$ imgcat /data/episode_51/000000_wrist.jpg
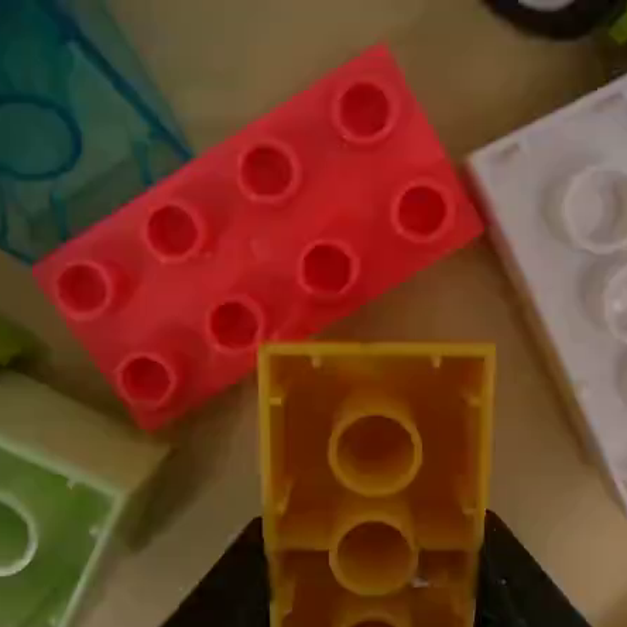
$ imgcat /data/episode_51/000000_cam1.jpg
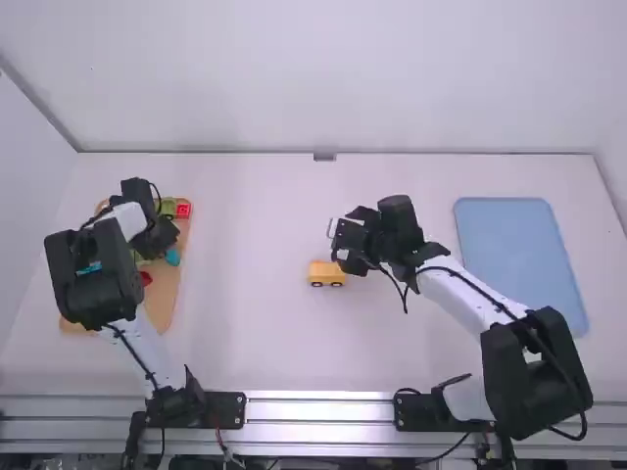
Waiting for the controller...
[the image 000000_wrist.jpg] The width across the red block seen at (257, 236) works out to 1.2 inches.
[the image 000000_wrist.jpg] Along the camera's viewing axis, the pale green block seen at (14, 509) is 3.0 inches out.
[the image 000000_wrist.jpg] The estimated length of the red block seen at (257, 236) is 2.5 inches.
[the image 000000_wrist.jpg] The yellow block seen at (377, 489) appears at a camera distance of 3.1 inches.
